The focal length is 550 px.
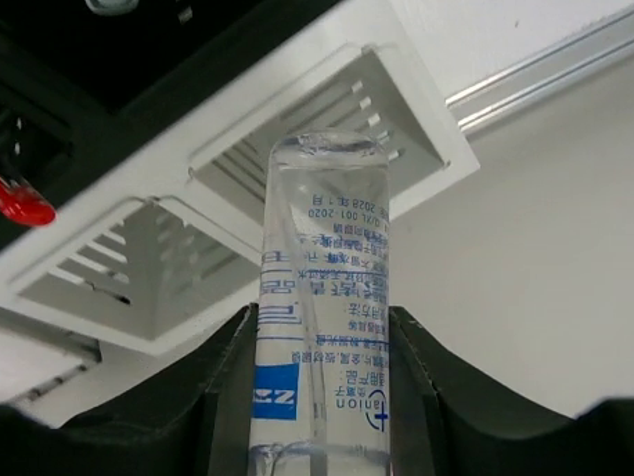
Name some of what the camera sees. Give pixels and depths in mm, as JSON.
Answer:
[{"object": "organiser", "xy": [90, 56], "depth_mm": 157}, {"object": "white slotted box", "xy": [229, 201], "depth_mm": 209}]

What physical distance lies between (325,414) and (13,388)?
53.3 cm

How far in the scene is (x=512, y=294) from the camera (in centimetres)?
42.6

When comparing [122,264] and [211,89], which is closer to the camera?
[211,89]

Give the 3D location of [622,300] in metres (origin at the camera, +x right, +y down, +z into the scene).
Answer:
(0.222, 0.046, 0.393)

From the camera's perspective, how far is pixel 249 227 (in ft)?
0.736

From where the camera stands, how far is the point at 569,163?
453 millimetres

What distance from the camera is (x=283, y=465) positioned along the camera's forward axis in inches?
4.26

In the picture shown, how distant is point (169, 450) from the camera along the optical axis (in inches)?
2.45

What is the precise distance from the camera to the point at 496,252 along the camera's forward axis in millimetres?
445

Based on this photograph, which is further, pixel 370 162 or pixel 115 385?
pixel 115 385

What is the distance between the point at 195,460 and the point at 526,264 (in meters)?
0.402

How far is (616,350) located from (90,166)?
0.365 metres

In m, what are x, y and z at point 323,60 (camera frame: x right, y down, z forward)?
(0.002, -0.056, 0.170)

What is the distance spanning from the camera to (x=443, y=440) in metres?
0.067

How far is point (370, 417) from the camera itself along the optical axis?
0.369ft

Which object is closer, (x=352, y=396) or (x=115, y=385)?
(x=352, y=396)
